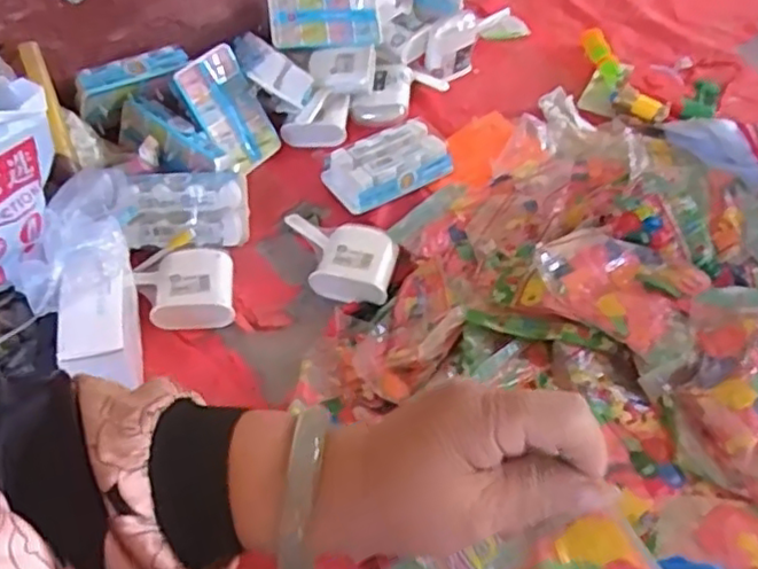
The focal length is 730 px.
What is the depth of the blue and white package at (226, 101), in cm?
112.6
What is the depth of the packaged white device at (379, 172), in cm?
112.2
